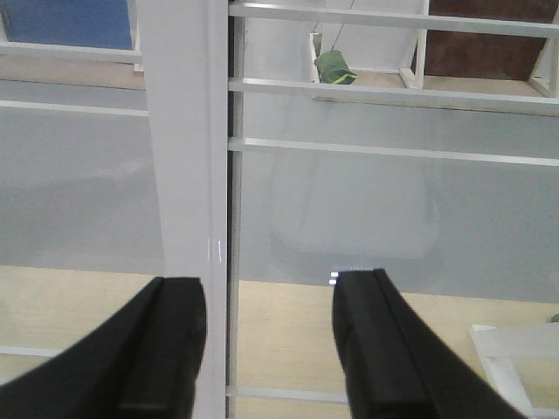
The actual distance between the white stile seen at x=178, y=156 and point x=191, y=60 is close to 0.105 metres.
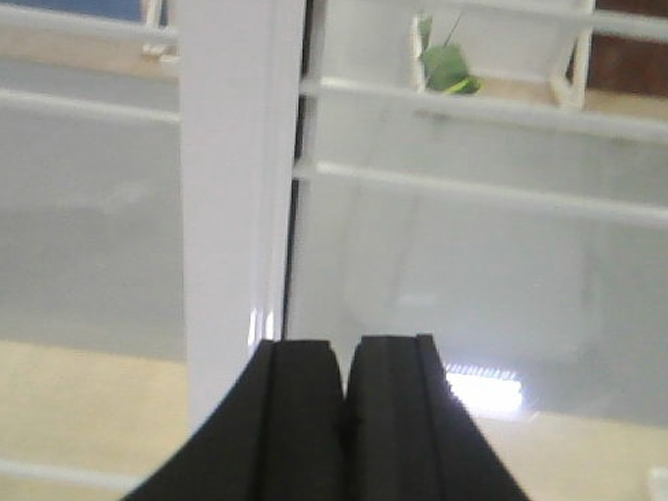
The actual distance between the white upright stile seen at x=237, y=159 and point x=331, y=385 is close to 0.384 metres.
